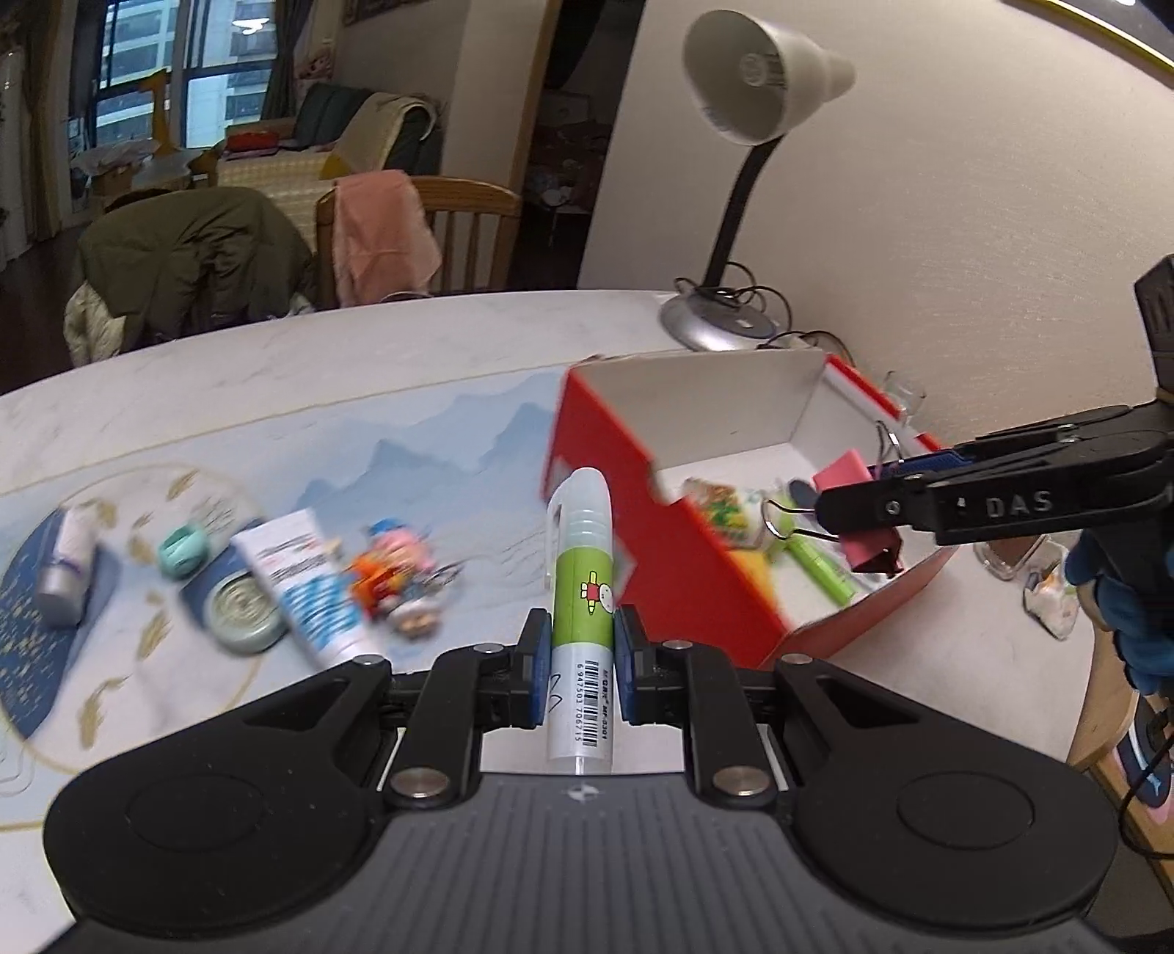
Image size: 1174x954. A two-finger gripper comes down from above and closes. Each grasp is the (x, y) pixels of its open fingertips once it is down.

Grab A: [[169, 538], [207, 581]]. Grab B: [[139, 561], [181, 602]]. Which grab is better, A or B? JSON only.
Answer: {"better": "A", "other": "slips"}

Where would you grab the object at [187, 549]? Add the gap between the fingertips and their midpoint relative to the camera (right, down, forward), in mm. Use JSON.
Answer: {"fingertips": [[142, 558], [234, 556]], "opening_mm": 72, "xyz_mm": [-253, 44, 285]}

